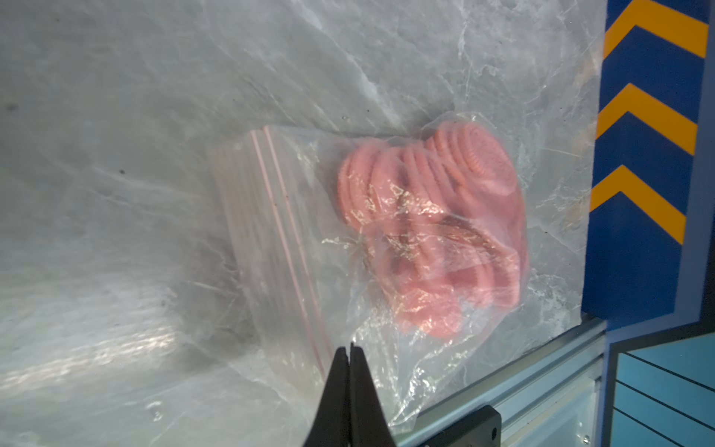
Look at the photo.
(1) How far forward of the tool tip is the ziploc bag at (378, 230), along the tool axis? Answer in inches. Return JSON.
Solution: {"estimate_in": 1.6}
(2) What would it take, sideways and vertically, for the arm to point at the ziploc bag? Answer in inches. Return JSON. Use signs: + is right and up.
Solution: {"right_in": 0.5, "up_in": 1.2}
